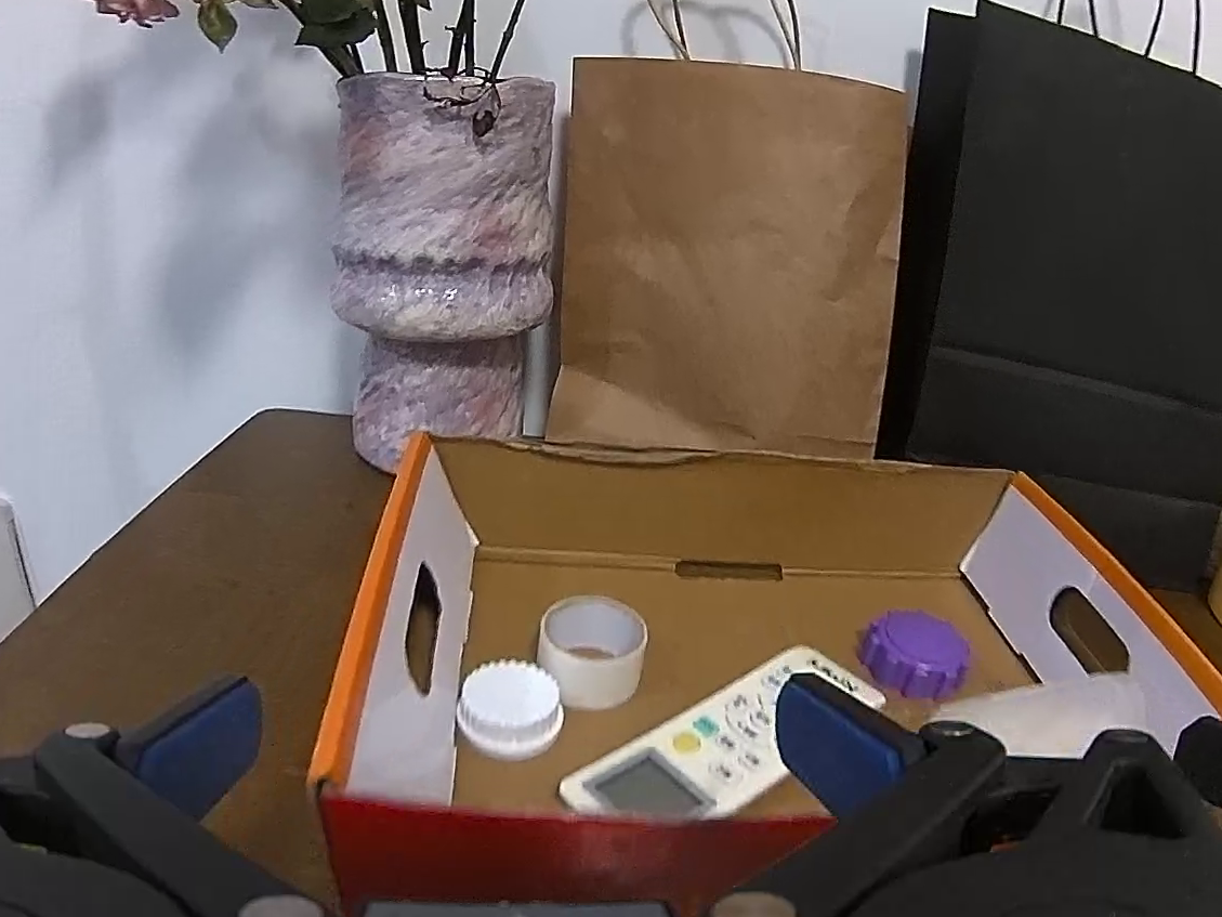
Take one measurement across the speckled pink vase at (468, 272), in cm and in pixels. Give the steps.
Physical size ≈ 12.2 cm
Opposite edges: (337, 271), (548, 274)
Size in the image = √((548 - 337)² + (274 - 271)²) = 211 px
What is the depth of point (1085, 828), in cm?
6.4
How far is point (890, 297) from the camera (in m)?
0.433
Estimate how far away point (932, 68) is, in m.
0.393
